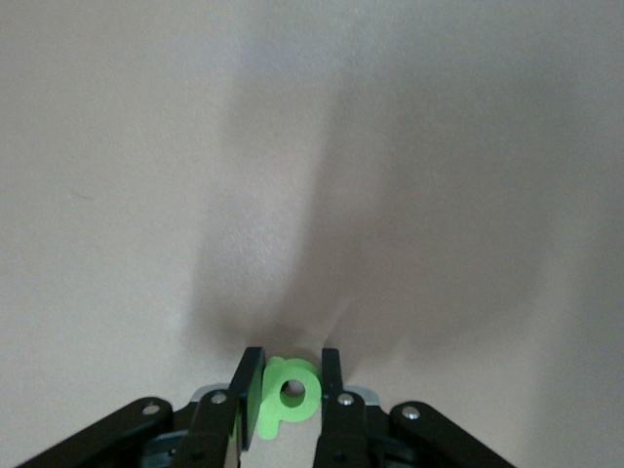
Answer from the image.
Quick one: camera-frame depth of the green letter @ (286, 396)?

15.7cm

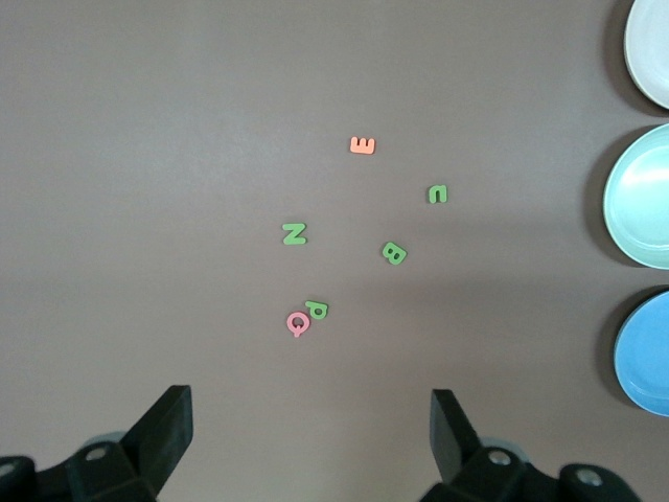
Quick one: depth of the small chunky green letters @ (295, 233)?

58.1cm

